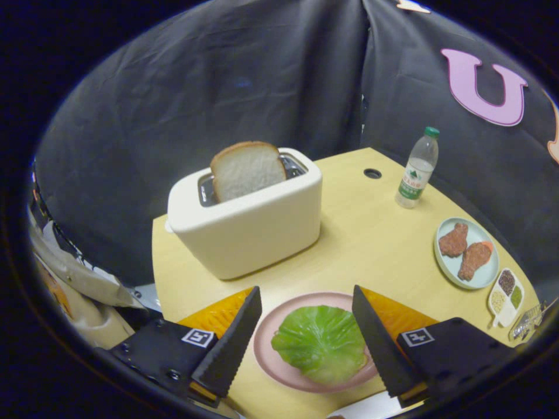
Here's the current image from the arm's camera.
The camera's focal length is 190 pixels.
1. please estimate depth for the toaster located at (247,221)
227 mm
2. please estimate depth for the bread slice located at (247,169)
230 mm
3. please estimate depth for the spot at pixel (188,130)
518 mm
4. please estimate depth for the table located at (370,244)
342 mm
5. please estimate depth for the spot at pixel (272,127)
608 mm
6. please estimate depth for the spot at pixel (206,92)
447 mm
